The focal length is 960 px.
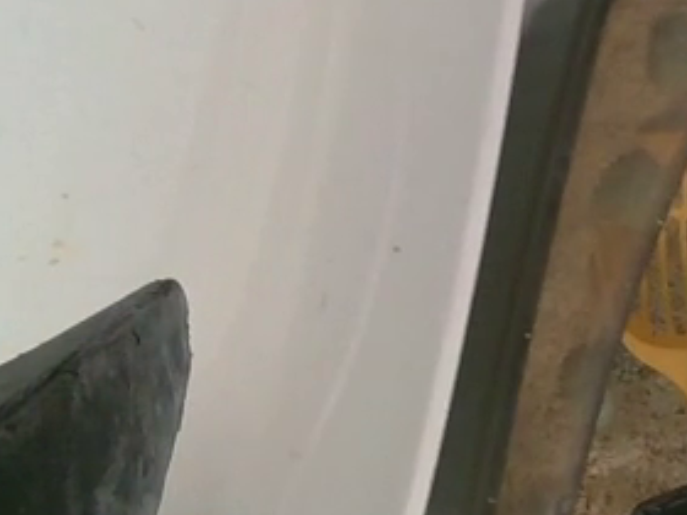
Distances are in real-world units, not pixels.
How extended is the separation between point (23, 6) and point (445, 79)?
0.14 meters

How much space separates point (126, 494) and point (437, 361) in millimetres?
193

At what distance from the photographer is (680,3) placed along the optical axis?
35.0cm

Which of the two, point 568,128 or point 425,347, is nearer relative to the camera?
point 425,347

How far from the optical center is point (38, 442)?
10.4 cm

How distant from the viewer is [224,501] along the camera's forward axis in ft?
1.18

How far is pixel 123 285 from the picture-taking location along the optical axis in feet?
1.10

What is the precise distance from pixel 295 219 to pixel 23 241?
0.10 m

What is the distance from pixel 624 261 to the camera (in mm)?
341

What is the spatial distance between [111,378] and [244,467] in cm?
24.3

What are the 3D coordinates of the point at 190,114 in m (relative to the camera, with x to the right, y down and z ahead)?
(-0.052, -0.050, 0.339)

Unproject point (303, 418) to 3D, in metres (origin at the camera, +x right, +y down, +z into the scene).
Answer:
(-0.014, 0.057, 0.355)

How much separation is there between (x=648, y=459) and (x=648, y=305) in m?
0.08

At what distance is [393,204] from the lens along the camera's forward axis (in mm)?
341

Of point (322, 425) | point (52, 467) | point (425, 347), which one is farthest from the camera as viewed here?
point (322, 425)

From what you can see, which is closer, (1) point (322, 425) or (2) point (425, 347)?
(2) point (425, 347)

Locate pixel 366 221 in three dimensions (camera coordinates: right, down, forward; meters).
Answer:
(0.009, -0.013, 0.350)

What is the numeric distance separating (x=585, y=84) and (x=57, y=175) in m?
0.19

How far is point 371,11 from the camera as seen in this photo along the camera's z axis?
359mm

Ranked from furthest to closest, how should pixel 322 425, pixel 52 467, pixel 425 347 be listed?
pixel 322 425
pixel 425 347
pixel 52 467

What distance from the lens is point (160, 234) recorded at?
339 mm

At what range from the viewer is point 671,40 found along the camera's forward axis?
0.34 metres
